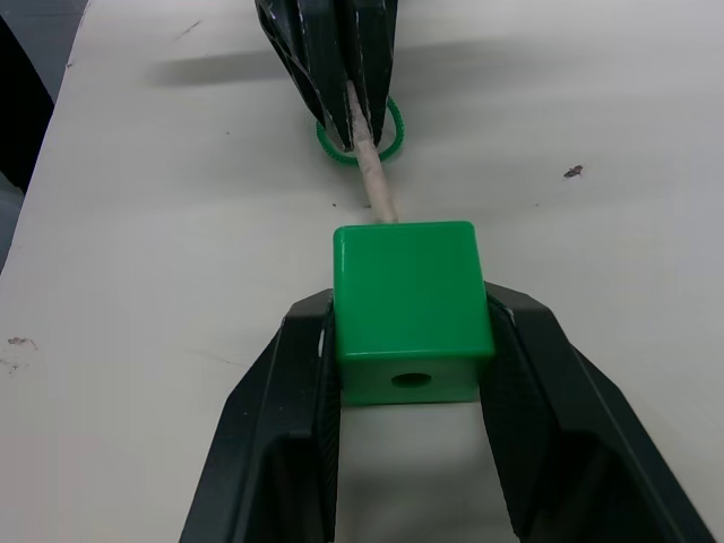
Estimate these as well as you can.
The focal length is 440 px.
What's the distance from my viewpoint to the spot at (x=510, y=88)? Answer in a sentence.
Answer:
That's 14.2 cm.
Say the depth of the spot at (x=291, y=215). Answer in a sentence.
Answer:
Its depth is about 11.9 cm.
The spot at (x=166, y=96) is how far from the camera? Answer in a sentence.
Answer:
It's 14.8 cm away.
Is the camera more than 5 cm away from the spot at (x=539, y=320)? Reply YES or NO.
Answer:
YES.
